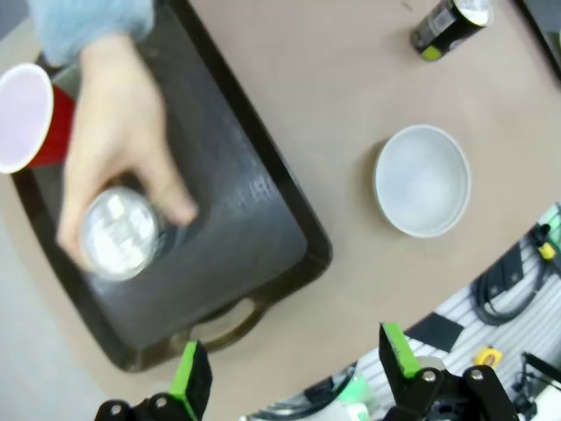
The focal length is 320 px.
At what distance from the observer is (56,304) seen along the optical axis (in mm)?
315

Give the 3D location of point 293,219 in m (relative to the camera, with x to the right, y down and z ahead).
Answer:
(0.021, 0.003, 0.338)

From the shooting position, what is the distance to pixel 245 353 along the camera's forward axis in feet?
1.140

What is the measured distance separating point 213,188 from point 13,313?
32.5 centimetres

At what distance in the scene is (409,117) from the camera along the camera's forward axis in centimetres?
34.7

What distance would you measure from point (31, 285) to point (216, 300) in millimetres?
241

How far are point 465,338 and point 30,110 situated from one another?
78.6cm

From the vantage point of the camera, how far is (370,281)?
36.7cm

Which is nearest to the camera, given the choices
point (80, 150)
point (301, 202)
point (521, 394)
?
point (80, 150)

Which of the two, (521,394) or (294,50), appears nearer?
(294,50)

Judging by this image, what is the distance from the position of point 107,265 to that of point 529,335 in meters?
0.892

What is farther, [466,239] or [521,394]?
[521,394]

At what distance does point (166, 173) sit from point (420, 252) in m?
0.312

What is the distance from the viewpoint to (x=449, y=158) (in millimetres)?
309

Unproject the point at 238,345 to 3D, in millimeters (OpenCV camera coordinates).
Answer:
(-40, 147, 345)

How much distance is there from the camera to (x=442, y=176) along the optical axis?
32.0cm

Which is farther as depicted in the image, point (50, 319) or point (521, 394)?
point (521, 394)

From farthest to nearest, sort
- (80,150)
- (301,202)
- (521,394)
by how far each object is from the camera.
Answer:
(521,394) > (301,202) > (80,150)

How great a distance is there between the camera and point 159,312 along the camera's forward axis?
33.3 cm

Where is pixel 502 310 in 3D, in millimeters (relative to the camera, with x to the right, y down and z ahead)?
(506, 207, 553)

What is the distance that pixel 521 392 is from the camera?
555 mm

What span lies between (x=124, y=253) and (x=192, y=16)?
0.250 meters

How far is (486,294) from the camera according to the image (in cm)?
51.7
